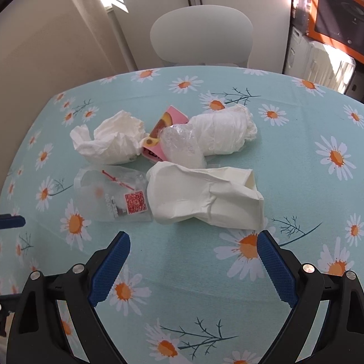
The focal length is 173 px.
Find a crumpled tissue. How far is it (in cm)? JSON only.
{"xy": [110, 140], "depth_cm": 14.2}
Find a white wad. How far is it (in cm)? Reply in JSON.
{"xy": [222, 131], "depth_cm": 14.8}
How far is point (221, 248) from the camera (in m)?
0.145
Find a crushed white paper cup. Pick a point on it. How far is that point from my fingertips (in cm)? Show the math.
Where the fingertips would meet: at (191, 234), depth ≈ 12.9 cm
Crushed white paper cup: at (205, 195), depth ≈ 12.9 cm
Ahead = object depth - fingertip depth = 12.9 - 12.9 = 0.0 cm
Right of the fingertips ≈ 1.0 cm
Down from the fingertips ≈ -2.9 cm
Straight-line distance = √(ahead² + right² + down²) = √(0.0² + 1.0² + (-2.9)²) = 3.1 cm
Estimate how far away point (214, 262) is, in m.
0.142
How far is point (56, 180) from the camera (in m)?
0.214
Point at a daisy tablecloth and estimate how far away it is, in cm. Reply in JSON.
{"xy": [292, 151], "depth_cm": 16.9}
